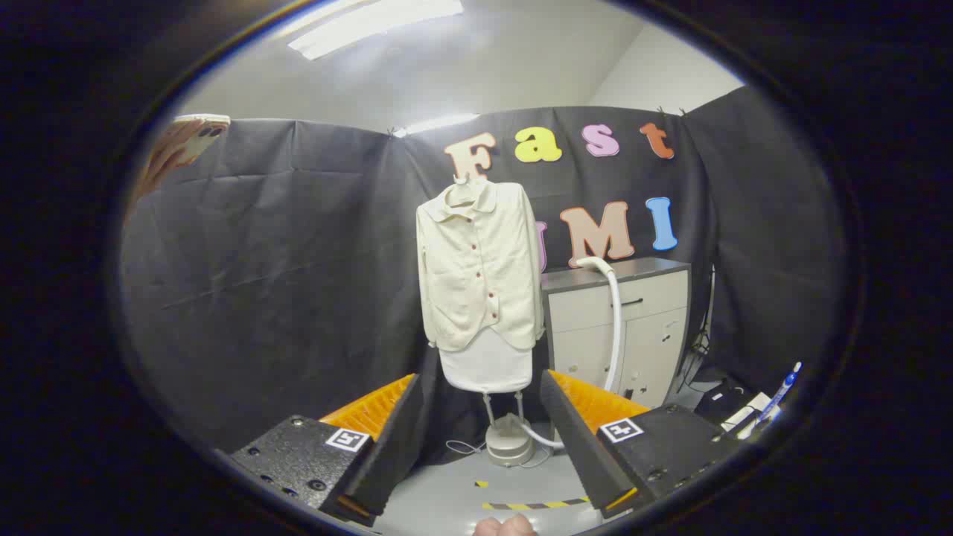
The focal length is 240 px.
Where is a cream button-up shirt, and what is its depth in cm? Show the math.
Pixel: (478, 240)
Opposite edges: (418, 270), (539, 263)
Apparent size = sqrt((539 - 418)**2 + (270 - 263)**2) = 121 px
True size ~ 42.4 cm
Distance = focal length * true size / apparent size = 240 * 42.4 / 121 = 84.1 cm
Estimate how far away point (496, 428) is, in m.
1.021
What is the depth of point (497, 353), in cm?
79.6
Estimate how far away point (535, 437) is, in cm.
82.2
